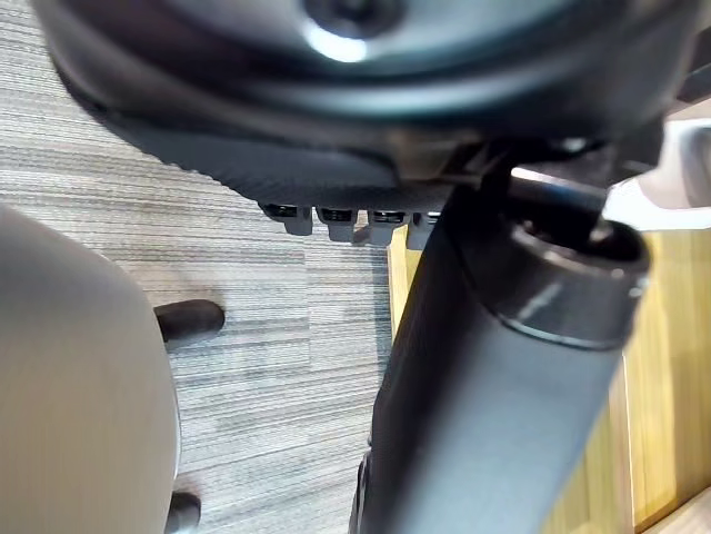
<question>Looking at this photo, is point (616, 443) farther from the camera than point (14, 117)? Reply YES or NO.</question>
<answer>NO.</answer>
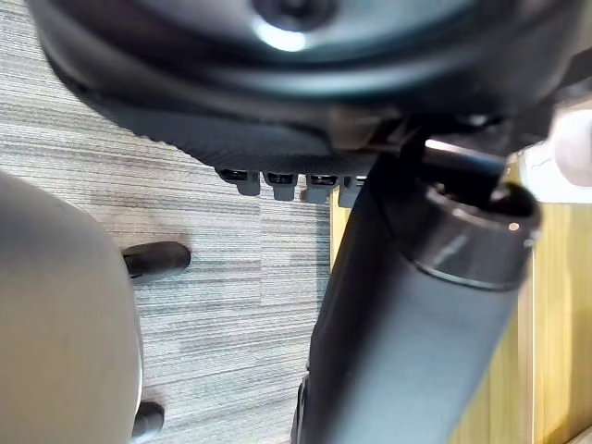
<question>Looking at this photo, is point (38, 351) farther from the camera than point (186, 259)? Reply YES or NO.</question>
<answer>NO.</answer>
